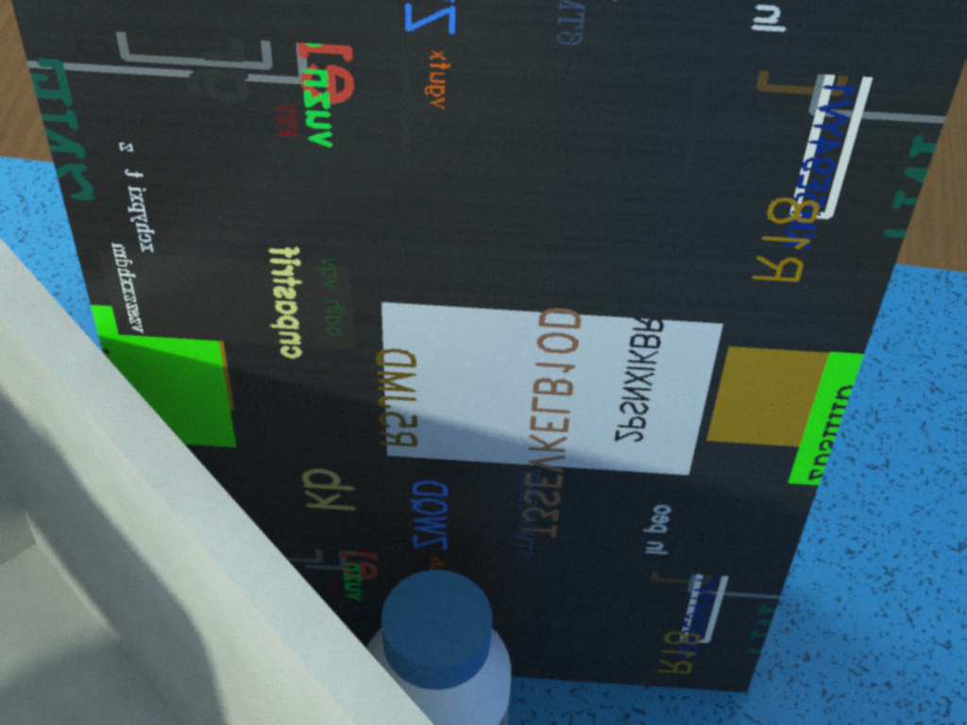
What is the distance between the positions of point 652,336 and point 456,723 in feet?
0.419

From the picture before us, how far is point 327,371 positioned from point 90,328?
0.799 ft

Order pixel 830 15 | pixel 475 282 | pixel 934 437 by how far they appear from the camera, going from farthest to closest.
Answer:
pixel 934 437, pixel 475 282, pixel 830 15

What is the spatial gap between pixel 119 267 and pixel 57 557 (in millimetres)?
187

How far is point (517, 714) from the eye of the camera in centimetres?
51.4

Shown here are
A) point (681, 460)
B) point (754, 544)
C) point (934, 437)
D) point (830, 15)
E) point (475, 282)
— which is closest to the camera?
point (830, 15)

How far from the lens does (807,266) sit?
1.172 ft

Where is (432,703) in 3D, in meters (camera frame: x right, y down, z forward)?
(-0.014, 0.094, 0.427)

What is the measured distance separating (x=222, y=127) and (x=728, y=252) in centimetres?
11.7

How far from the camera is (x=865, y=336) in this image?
0.375 m

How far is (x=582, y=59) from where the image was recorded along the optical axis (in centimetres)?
31.4

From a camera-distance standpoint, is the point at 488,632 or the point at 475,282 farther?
the point at 488,632

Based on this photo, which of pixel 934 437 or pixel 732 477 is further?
pixel 934 437

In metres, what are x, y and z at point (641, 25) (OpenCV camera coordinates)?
(0.031, -0.066, 0.306)

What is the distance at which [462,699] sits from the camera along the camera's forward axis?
42.8 cm

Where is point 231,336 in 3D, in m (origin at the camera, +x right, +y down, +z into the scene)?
(-0.063, -0.007, 0.390)

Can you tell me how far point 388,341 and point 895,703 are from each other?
241 mm

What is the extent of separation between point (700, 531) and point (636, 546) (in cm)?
2.0

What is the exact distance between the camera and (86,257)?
37.0cm

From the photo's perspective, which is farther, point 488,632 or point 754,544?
point 754,544

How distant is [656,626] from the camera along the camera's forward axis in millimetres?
490

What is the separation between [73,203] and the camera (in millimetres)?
356

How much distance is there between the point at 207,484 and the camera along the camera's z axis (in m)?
0.364
